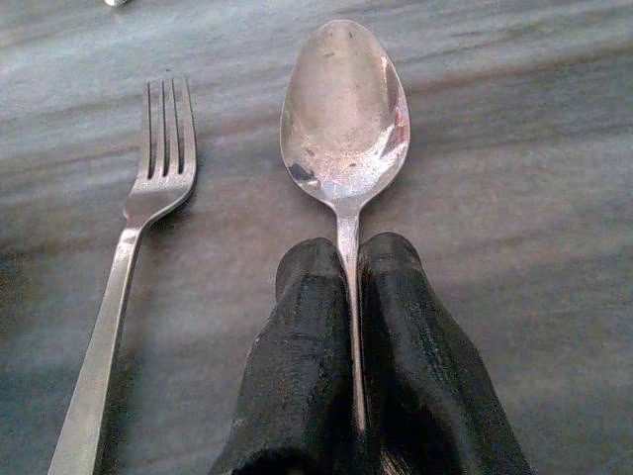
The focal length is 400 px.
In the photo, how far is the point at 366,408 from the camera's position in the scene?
78mm

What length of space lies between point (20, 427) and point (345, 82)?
4.87 inches

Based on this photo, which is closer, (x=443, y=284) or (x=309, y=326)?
(x=309, y=326)

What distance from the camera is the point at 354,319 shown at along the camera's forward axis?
0.091 metres

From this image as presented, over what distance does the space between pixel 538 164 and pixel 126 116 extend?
0.144 meters

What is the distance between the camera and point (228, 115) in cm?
14.0

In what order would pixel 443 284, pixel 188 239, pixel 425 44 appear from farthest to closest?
pixel 425 44, pixel 188 239, pixel 443 284

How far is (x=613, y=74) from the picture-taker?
121 millimetres

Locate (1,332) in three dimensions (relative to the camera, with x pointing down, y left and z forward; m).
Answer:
(0.027, 0.083, 0.105)

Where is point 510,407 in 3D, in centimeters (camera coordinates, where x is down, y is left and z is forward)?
(3.2, -3.5, 7.0)

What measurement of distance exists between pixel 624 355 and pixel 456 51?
0.109 m

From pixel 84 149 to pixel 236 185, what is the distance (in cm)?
6.9

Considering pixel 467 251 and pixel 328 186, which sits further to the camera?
pixel 328 186

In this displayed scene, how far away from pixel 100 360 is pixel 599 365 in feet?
0.340

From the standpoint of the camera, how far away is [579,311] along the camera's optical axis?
0.081 meters

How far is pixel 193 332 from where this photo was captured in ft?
0.307

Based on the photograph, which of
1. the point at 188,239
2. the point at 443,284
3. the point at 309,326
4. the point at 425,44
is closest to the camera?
the point at 309,326

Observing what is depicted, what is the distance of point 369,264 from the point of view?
3.74 inches

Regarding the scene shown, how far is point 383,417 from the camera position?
0.229 feet

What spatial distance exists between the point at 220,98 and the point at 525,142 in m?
0.104

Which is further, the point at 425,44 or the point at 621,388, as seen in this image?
the point at 425,44

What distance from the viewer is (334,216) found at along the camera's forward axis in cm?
12.0

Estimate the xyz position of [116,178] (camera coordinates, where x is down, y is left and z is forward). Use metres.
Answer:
(-0.017, 0.067, 0.133)
